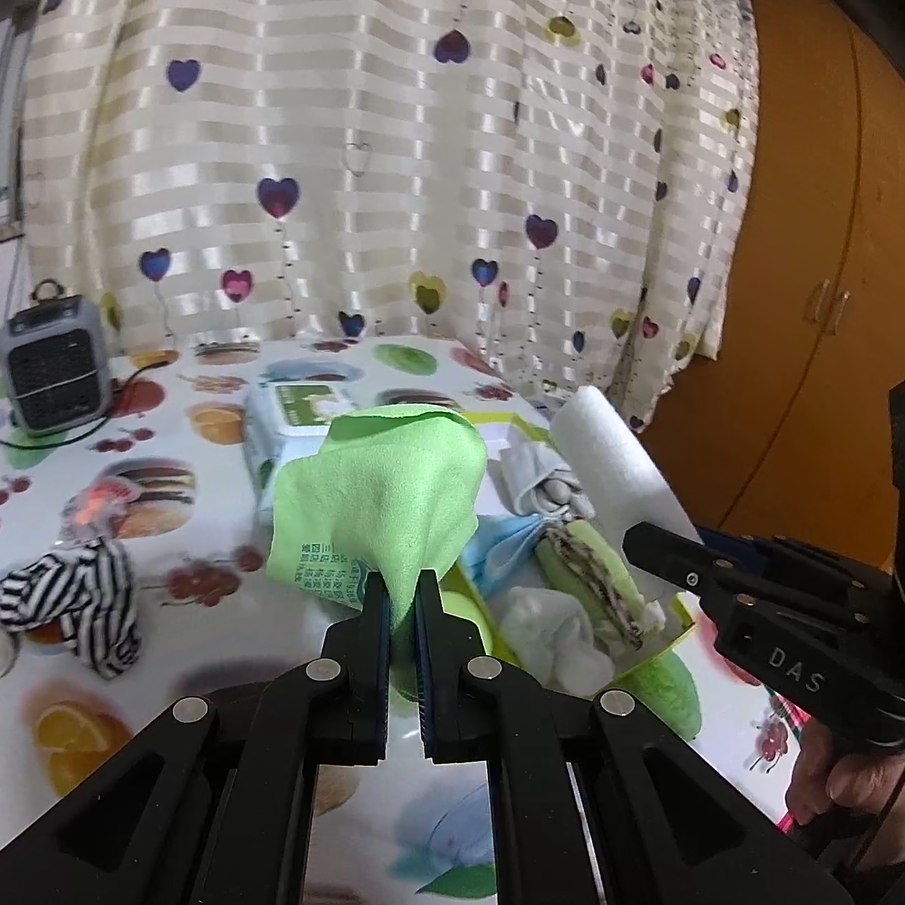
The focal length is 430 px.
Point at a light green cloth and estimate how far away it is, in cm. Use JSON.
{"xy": [387, 491], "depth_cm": 12.2}
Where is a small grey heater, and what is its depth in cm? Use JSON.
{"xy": [50, 347], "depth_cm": 28.9}
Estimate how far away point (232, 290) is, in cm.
53.5
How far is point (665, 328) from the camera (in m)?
0.771
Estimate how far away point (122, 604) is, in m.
0.209
